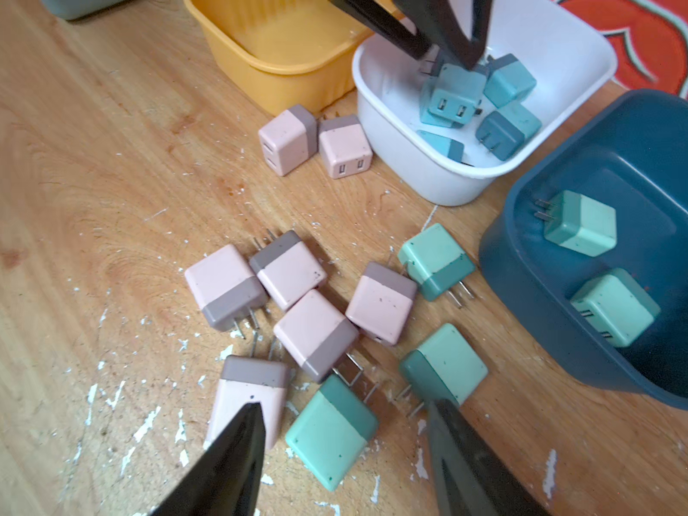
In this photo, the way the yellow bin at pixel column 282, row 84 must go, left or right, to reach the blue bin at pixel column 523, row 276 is right.
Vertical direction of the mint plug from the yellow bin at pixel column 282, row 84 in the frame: down
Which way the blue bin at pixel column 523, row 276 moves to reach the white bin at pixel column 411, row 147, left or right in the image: left.
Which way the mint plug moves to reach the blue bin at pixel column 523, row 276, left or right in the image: right.
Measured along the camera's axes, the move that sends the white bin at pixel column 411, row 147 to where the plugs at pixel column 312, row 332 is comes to 2.9 in left, 5.0 in down and 1.4 in back.
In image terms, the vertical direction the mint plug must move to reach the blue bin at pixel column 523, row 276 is up.
